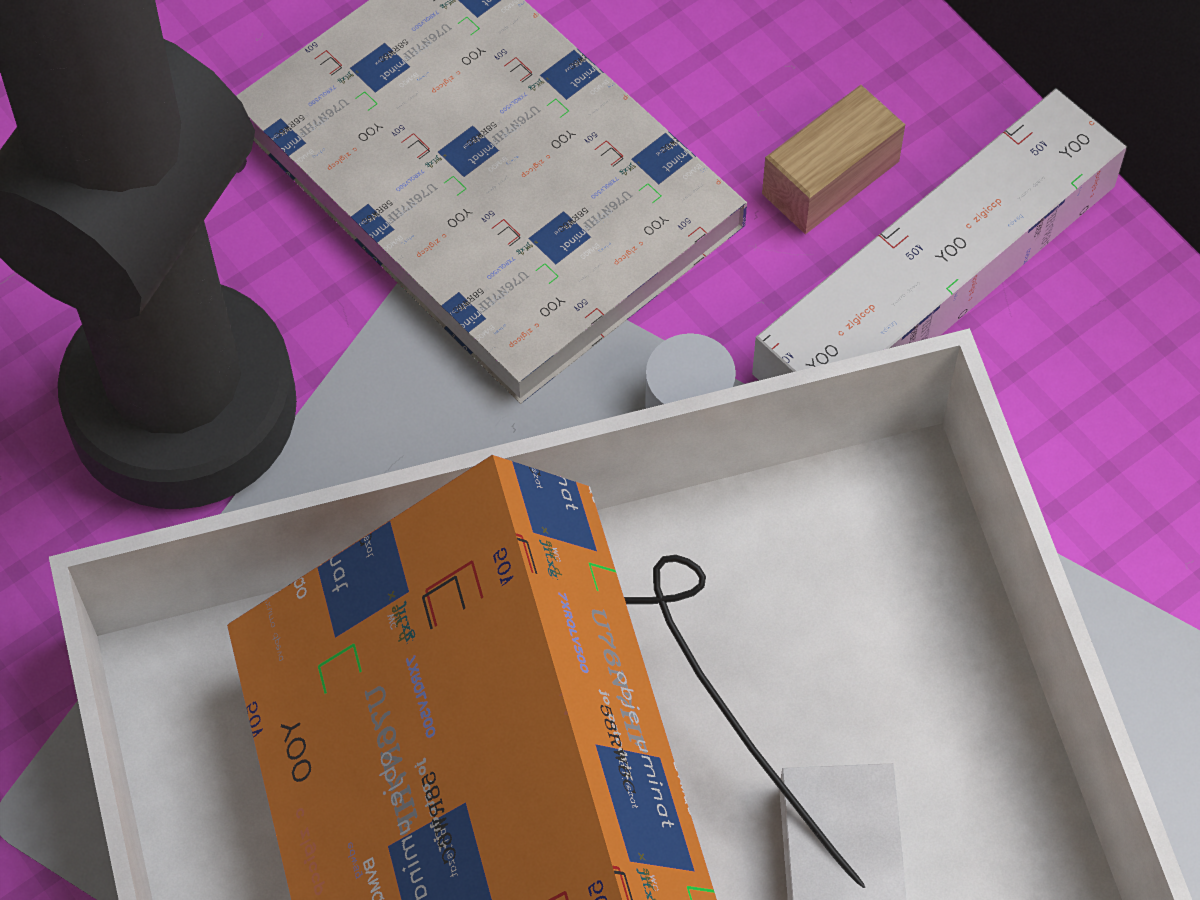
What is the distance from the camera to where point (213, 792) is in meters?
1.156

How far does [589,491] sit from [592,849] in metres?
0.173

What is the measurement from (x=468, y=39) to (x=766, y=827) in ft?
1.350

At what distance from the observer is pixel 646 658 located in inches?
46.55

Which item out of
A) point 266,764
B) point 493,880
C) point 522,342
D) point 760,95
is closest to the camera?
point 493,880

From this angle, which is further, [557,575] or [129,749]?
[129,749]

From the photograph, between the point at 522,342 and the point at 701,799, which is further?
the point at 522,342

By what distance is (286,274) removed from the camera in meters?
1.276

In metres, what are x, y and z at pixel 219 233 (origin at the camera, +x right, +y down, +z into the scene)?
(-0.179, -0.102, 1.286)

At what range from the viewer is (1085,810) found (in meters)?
1.150

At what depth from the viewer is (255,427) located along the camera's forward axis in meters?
1.199

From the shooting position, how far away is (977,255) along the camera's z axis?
48.64 inches

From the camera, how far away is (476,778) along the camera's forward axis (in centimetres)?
103.9

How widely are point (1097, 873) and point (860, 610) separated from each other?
0.497ft

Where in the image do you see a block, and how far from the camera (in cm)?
[833,159], 126.2 cm

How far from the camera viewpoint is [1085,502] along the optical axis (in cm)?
122.0

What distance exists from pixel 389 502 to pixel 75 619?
0.456 feet

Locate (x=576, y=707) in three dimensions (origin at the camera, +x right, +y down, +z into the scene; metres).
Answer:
(-0.009, 0.096, 1.025)
